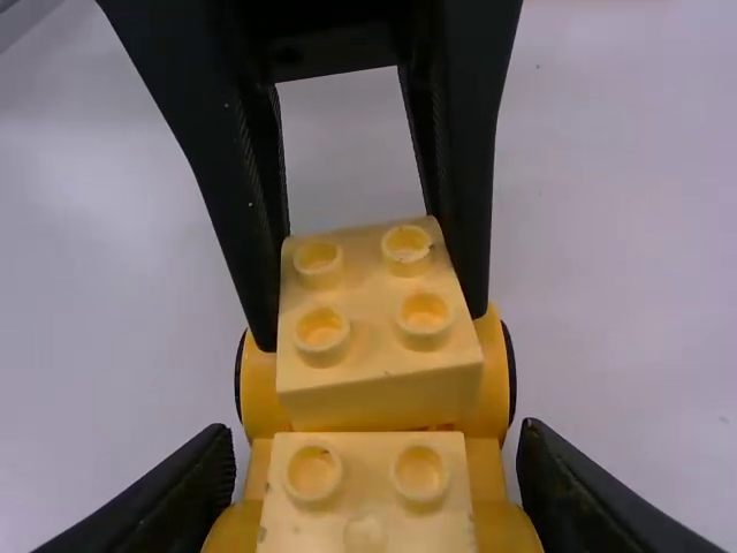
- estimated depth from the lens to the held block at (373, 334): 73 mm
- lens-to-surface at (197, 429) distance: 117 mm
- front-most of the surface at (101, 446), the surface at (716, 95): the surface at (101, 446)
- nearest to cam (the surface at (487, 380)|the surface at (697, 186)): the surface at (487, 380)
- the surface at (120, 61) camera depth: 274 mm
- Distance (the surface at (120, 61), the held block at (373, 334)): 291 mm
